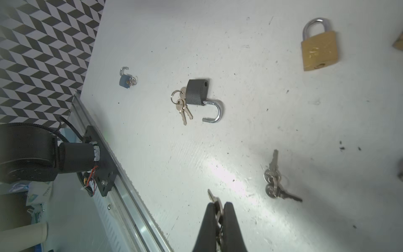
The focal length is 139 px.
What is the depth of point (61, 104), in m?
0.48
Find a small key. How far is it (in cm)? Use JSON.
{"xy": [210, 194], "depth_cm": 16.1}
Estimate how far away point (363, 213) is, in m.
0.10
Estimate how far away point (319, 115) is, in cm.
12.1
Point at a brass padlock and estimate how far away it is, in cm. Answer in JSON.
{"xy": [320, 50], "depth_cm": 11.5}
